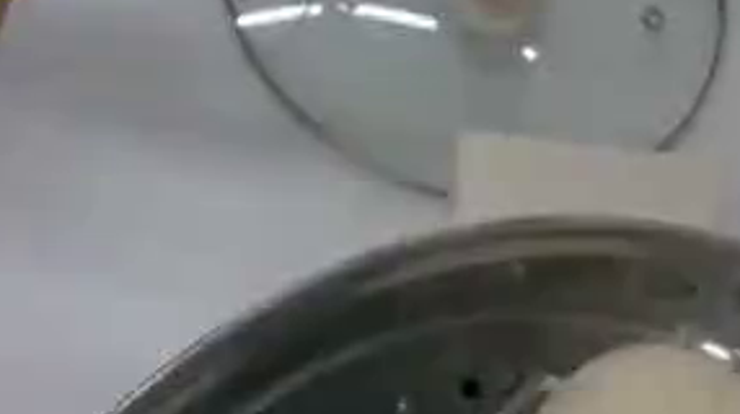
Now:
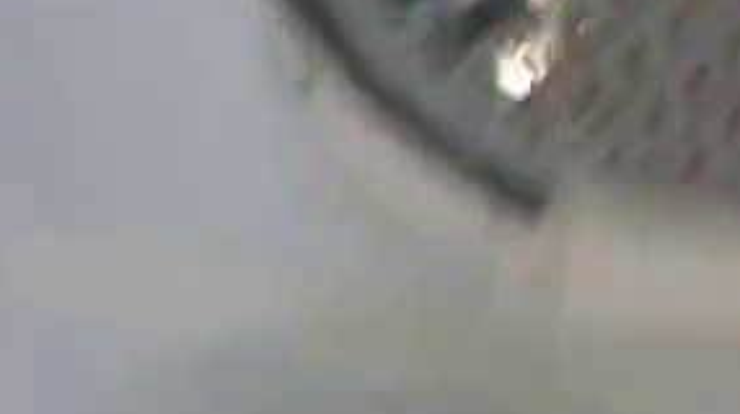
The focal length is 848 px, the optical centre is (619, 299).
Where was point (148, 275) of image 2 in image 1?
out of view
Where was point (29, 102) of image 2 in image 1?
out of view
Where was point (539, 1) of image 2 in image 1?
out of view
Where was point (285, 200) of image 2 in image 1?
out of view
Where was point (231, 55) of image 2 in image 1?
out of view
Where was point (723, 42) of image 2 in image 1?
out of view
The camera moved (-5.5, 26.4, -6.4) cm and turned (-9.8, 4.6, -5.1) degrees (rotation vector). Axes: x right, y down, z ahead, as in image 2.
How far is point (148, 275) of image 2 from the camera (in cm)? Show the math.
Same point in image 1: out of view, so can't triangulate
Estimated depth ≈ 37.8 cm
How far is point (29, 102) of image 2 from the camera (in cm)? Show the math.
Same point in image 1: out of view, so can't triangulate
Estimated depth ≈ 36.7 cm
